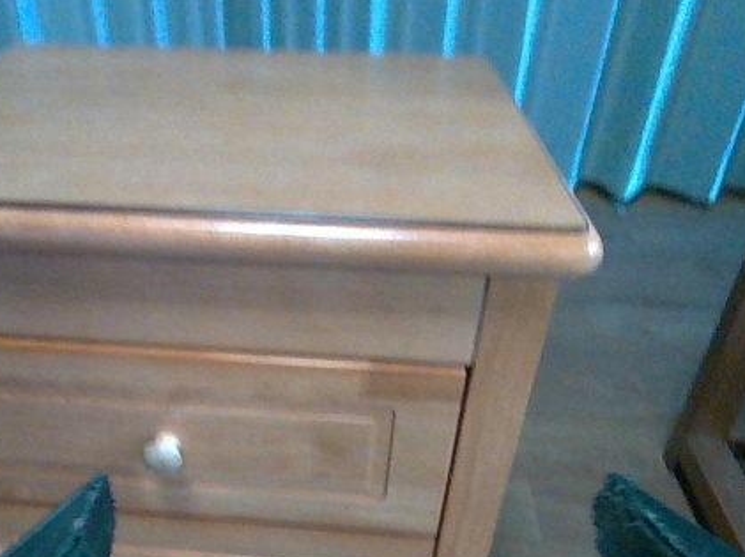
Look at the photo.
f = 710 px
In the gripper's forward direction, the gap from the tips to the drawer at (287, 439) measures twenty-nine centimetres.
